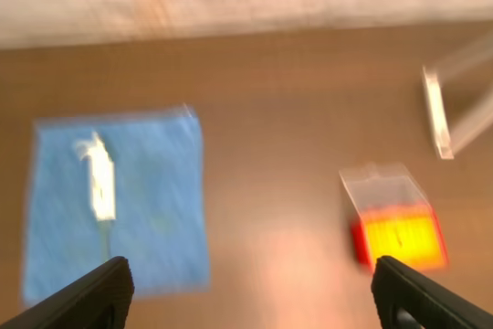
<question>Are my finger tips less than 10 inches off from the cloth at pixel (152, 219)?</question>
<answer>No</answer>
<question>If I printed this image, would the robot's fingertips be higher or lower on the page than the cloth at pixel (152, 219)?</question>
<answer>Lower</answer>
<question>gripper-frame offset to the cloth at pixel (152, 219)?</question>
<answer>Left: 7.1 inches; down: 9.2 inches; forward: 12.9 inches</answer>
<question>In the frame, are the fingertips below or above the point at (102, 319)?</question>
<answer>Above</answer>
